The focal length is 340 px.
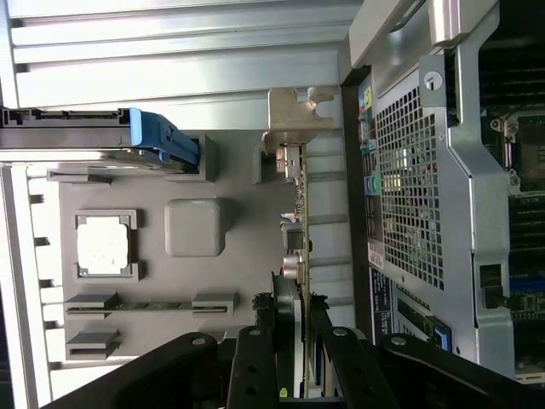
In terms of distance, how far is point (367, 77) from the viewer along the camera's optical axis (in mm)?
267

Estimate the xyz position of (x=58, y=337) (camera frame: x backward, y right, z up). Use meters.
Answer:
(-0.317, -0.204, -0.124)

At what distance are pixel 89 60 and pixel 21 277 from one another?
0.697 ft

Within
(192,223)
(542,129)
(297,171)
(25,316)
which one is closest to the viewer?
(297,171)

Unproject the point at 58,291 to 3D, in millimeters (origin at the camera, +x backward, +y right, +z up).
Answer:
(-314, -202, -79)

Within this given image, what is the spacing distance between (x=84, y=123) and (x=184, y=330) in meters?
0.218

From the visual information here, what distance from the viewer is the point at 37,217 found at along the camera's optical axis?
1.021 feet

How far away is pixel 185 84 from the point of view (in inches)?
12.11

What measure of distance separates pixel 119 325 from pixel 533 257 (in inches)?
15.05

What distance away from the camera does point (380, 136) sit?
0.249 m

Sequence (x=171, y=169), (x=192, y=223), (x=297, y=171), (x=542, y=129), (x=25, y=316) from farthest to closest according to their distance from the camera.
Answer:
(x=25, y=316), (x=542, y=129), (x=171, y=169), (x=192, y=223), (x=297, y=171)

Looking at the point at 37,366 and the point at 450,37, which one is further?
the point at 37,366

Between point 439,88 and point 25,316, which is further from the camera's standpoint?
point 25,316

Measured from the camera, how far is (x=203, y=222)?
16.7 centimetres

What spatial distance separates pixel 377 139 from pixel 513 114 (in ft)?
0.459

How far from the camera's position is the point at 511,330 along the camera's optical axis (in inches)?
5.82

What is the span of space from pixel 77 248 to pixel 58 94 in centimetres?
14.4

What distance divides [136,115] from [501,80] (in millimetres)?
305

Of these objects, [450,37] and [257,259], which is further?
[257,259]

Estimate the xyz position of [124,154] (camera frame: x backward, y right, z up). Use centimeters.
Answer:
(-16.3, -7.2, 2.6)

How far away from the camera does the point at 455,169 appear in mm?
154

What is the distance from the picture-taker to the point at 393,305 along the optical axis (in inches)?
11.73

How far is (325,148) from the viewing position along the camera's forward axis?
1.022 feet
